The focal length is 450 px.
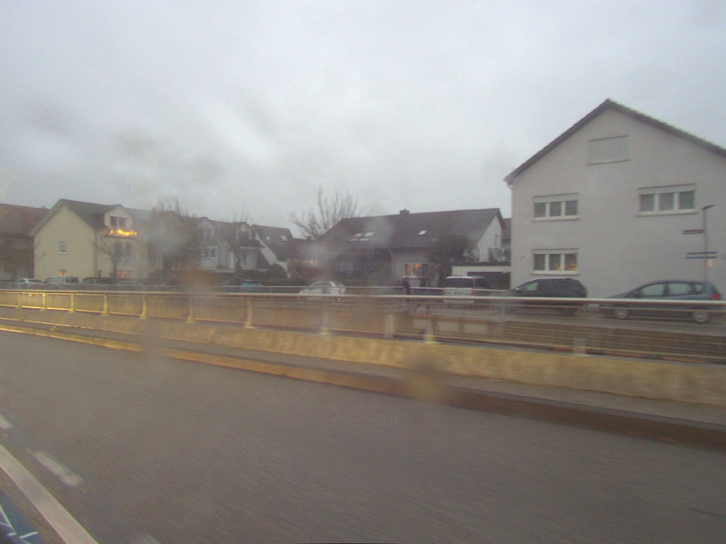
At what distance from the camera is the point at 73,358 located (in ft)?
28.7

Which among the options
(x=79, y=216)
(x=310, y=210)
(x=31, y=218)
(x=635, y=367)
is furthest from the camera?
(x=31, y=218)

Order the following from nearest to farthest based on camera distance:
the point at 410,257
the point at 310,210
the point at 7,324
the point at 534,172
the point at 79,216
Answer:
the point at 7,324, the point at 310,210, the point at 534,172, the point at 410,257, the point at 79,216

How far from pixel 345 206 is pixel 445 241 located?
14078 millimetres

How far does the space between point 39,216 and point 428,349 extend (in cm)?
6125

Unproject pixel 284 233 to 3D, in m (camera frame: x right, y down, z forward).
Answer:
(-13.87, -6.61, 79.49)

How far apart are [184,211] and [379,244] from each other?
2172 centimetres

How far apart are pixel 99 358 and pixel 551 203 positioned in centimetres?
2233

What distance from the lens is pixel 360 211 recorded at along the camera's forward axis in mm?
20379

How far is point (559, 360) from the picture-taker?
13293 mm

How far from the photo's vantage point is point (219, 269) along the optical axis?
51.9 metres

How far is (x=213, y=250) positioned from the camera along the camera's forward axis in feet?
188

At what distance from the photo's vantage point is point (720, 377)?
36.8 ft

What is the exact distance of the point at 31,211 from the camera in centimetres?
5909

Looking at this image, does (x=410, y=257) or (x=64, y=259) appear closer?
(x=410, y=257)

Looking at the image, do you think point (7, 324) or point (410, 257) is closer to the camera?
point (7, 324)

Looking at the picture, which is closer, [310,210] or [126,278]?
[310,210]

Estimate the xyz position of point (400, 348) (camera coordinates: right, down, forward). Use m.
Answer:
(1.36, 2.67, 16.30)

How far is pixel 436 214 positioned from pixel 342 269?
1070 cm

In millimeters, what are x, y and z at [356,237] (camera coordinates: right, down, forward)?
(-290, -1527, 20793)

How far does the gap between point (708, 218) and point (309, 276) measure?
953 inches

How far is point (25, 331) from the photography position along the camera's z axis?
510 inches

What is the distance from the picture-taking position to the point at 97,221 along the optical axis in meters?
46.0
